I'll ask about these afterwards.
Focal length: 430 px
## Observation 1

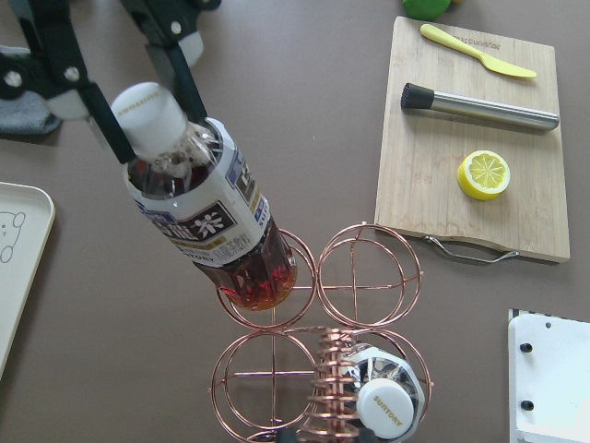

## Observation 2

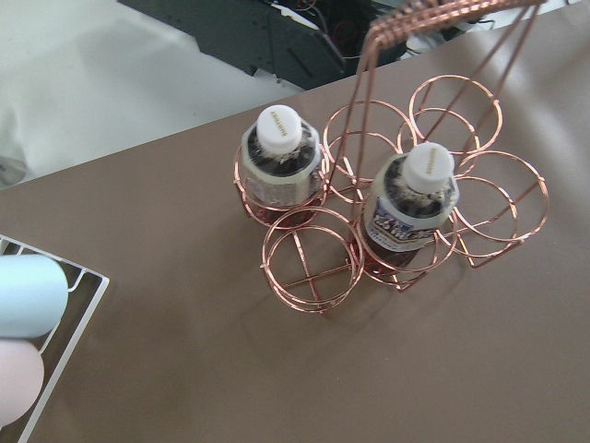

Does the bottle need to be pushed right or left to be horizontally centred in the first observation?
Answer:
Right.
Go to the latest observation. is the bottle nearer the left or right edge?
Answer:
Right.
